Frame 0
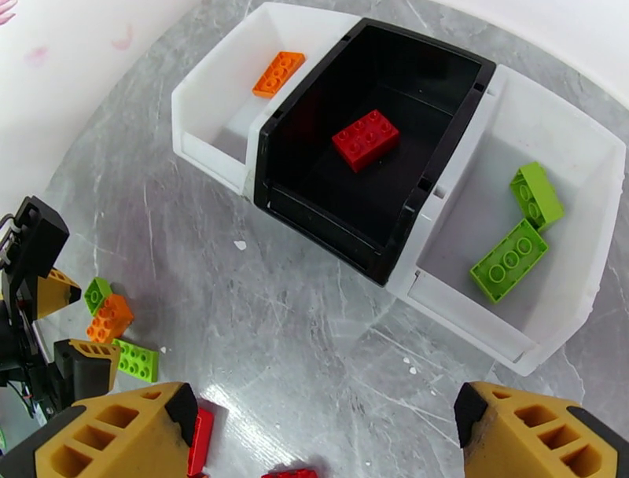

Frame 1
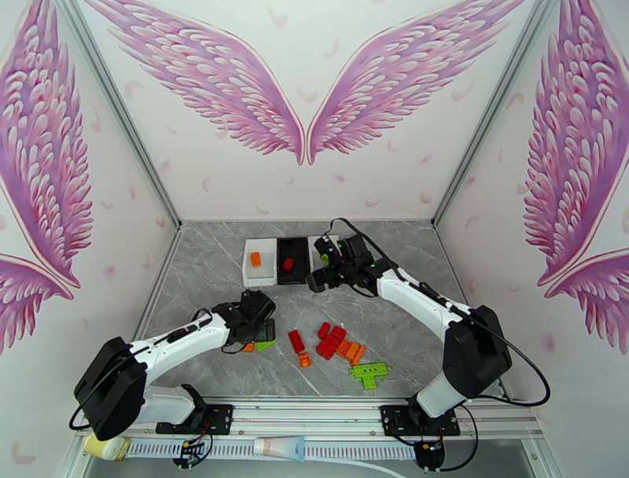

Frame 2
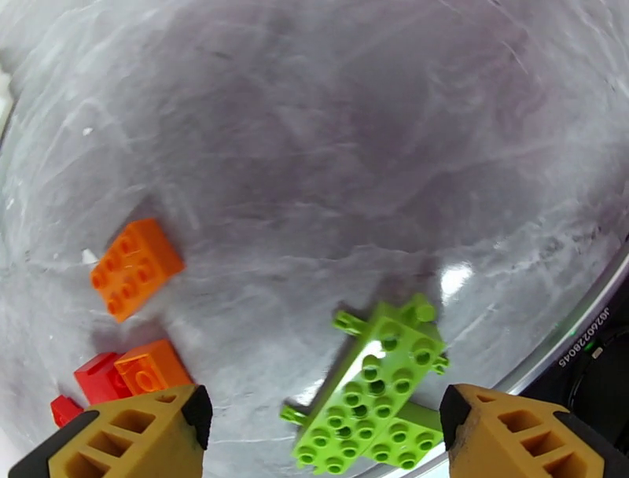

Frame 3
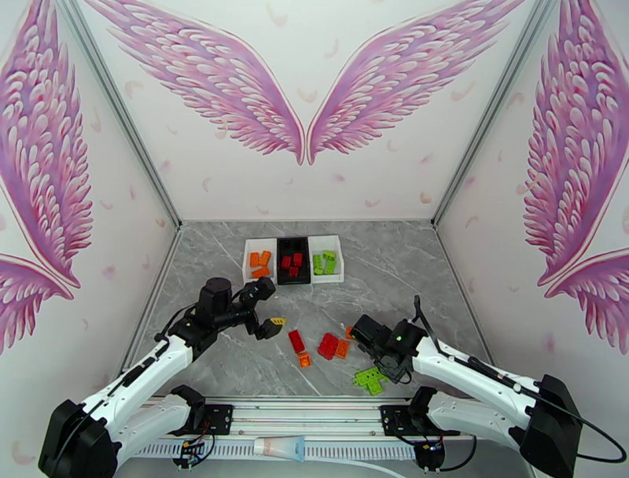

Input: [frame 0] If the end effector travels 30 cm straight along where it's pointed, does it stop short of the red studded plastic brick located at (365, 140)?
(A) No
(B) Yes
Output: A
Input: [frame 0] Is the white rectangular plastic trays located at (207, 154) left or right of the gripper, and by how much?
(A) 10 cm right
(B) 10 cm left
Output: B
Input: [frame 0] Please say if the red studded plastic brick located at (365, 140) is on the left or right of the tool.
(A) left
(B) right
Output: B
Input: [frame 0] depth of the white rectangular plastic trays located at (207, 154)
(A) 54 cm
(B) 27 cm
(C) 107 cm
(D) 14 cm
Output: B
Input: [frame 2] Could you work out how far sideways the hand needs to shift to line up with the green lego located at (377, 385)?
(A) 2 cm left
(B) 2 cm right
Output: B
